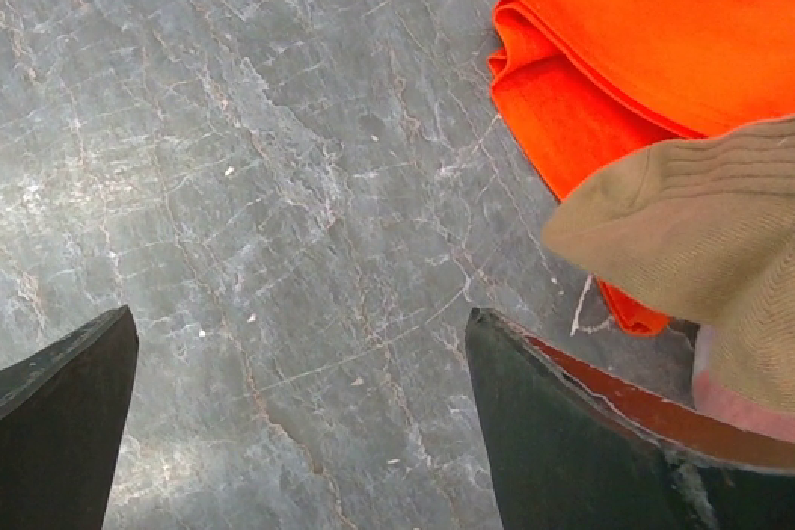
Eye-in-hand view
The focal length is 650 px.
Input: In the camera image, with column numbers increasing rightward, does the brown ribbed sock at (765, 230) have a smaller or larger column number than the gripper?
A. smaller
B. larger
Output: B
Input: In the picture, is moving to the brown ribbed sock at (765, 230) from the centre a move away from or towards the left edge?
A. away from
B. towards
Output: A
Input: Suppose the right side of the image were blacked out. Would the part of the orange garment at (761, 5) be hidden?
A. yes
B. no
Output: A
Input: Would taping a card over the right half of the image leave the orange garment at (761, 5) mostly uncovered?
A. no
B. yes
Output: A
